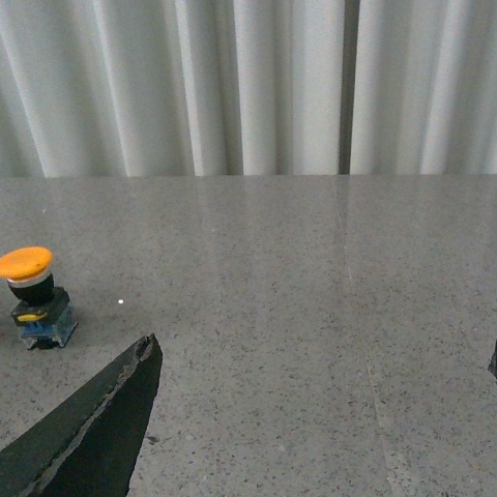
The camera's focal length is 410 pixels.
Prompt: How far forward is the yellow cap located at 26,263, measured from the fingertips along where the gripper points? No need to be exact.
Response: approx. 18 centimeters

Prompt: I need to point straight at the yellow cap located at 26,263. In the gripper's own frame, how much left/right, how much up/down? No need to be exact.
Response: left by 20 centimeters, then down by 9 centimeters

